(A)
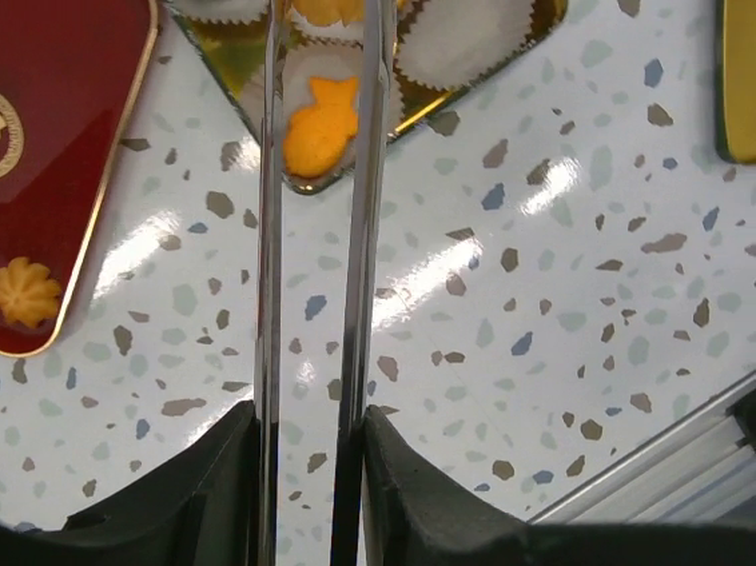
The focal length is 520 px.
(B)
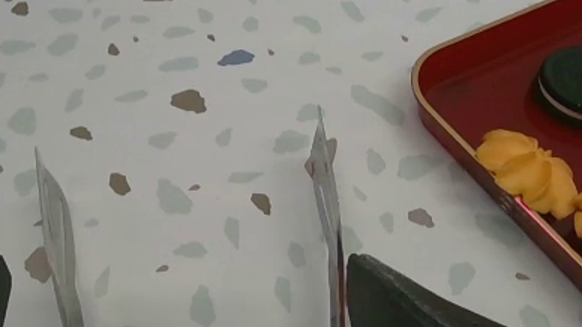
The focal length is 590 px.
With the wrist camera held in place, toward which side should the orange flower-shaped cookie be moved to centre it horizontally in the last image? Left.
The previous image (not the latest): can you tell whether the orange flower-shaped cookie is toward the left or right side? Left.
